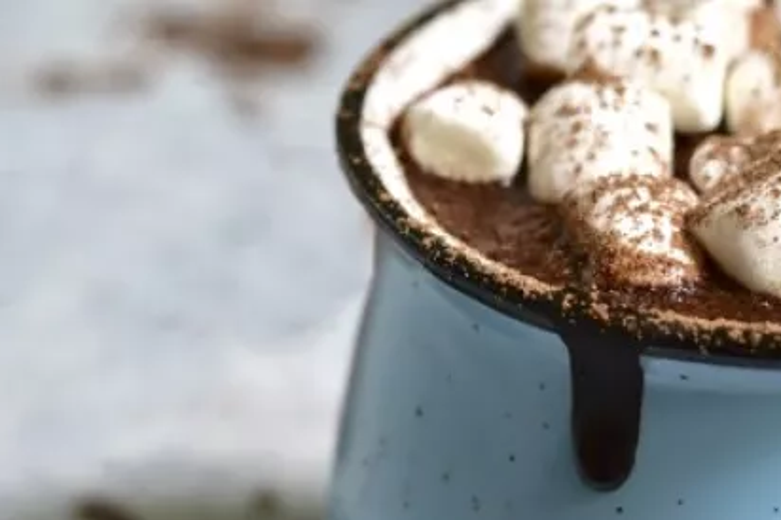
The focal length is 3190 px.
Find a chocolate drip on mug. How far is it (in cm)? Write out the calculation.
Pixel: (605, 407)
Edges: (599, 334), (611, 490)
Size in pixels = sqrt((611 - 599)**2 + (490 - 334)**2) = 156 px
Physical size ~ 1.3 cm
Depth = focal length * physical size / size in pixels = 3190 * 1.3 / 156 = 26.6 cm
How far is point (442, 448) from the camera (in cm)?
28.0
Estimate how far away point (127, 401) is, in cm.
39.6
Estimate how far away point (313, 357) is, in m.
0.407
